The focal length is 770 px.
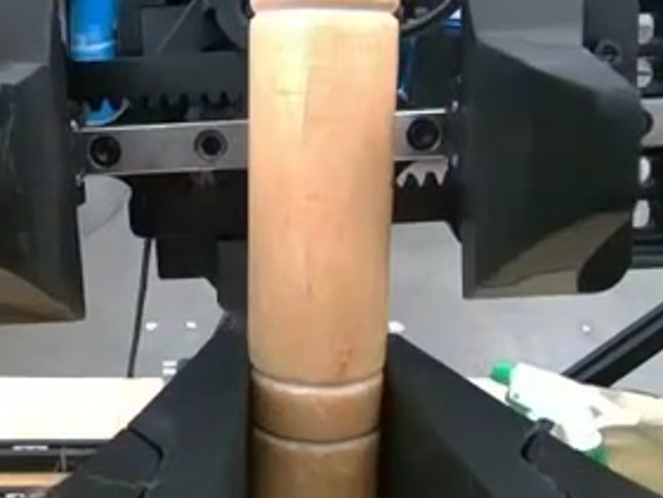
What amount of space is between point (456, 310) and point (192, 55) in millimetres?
2623

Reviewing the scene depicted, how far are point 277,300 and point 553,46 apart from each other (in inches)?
2.23

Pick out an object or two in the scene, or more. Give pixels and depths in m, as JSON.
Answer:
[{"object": "turned wooden tool handle", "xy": [324, 166], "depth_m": 0.084}]

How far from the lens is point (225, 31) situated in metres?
0.16

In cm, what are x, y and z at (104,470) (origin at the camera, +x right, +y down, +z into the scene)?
(-2.0, 2.0, 6.5)

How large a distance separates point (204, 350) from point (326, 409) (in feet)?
0.06

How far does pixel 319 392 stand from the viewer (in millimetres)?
89

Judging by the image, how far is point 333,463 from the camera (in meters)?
0.09

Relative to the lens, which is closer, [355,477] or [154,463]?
[154,463]

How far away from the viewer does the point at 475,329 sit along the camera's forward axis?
2.62 meters

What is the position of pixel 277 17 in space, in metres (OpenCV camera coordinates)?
(-0.006, -0.025, 0.083)

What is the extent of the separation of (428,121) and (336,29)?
0.219ft

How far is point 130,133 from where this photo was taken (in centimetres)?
14.2

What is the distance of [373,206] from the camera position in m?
0.09

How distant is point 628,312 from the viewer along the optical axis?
2866 mm

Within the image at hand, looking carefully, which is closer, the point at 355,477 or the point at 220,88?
the point at 355,477

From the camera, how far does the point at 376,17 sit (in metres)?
0.08

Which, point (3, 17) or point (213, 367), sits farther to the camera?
point (3, 17)
